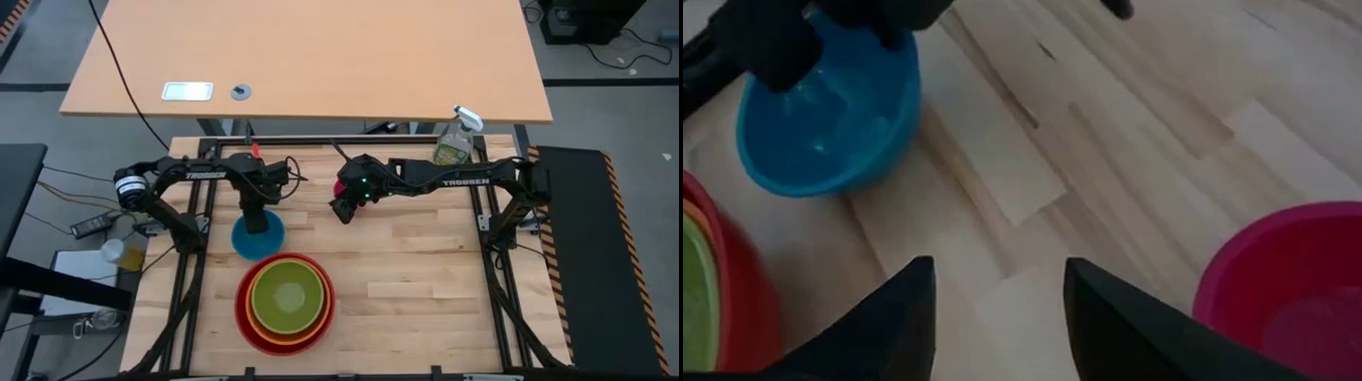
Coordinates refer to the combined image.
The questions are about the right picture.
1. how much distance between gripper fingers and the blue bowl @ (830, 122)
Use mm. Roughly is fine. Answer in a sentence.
From the end effector fingertips to the blue bowl @ (830, 122) it is 288 mm.
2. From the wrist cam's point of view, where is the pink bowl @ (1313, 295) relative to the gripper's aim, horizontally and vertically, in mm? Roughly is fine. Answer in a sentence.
To point right at the pink bowl @ (1313, 295), I need to shift 160 mm to the right and 68 mm down.
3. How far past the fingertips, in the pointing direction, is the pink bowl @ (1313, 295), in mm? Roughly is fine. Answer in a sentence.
Moving straight along its axis, the tool tip reaches the level of the pink bowl @ (1313, 295) after 94 mm.
